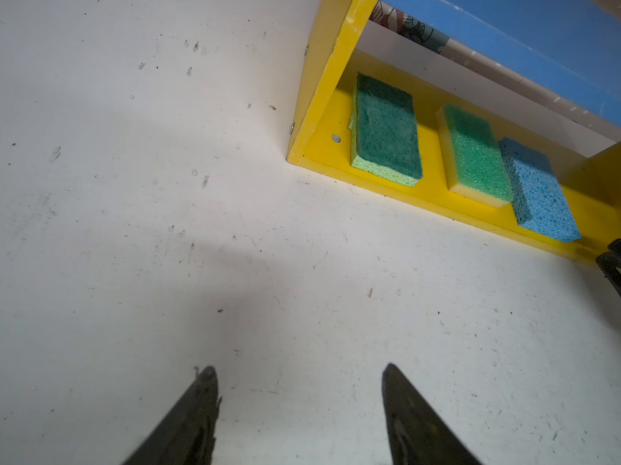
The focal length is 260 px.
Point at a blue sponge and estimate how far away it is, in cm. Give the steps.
Position in the image: (539, 202)
Endpoints: (511, 139), (553, 238)
Apparent span = √((553 - 511)² + (238 - 139)²) = 108 px
True span ≈ 12.9 cm
Depth = focal length × true span / apparent span = 260 × 12.9 / 108 = 31.1 cm
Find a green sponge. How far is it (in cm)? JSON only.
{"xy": [382, 121], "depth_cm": 26.3}
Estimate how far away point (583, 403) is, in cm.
23.9
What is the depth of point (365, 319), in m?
0.204
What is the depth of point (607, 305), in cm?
31.0
